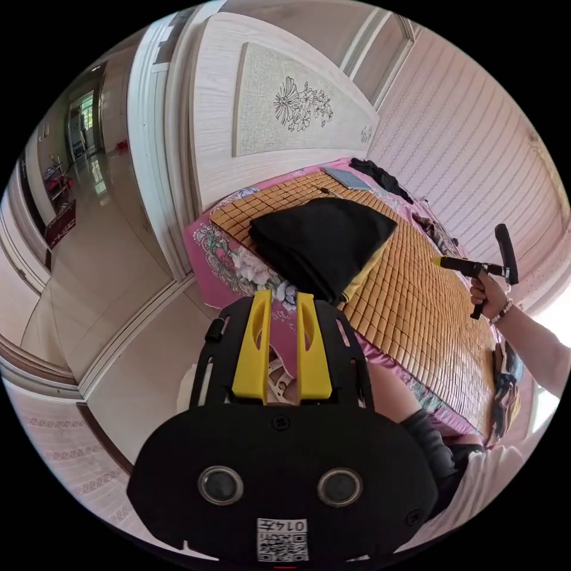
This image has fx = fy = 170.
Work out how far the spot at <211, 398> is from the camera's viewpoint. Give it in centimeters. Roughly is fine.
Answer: ~6cm
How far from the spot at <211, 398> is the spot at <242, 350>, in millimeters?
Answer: ~27mm
